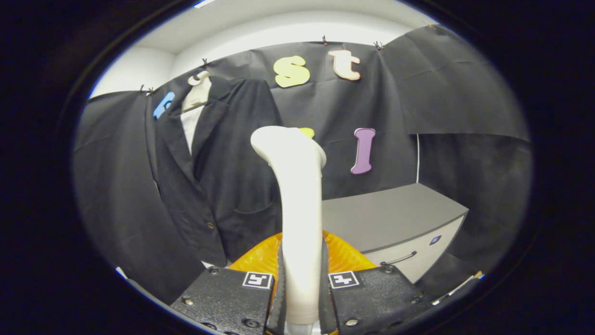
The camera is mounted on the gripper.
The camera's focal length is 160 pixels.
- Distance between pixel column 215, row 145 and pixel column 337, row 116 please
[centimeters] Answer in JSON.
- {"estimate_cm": 64.6}
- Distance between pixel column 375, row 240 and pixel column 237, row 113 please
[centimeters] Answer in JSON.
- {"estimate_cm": 47.1}
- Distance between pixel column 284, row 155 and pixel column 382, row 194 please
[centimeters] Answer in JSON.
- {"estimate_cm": 52.4}
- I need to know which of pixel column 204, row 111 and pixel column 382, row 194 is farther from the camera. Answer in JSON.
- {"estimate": "pixel column 382, row 194"}
